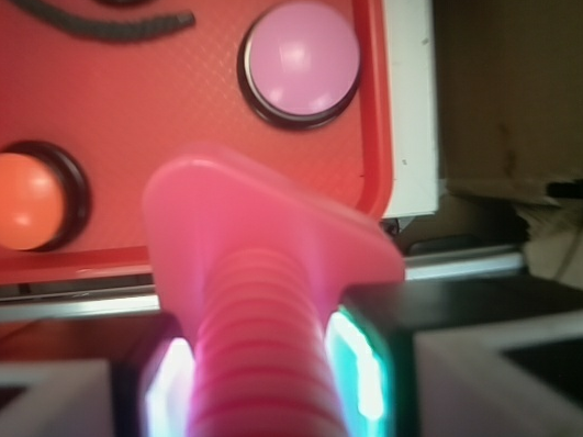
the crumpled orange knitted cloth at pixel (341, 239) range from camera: crumpled orange knitted cloth not found
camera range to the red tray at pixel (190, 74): 246 mm
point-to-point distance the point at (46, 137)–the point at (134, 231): 95 mm
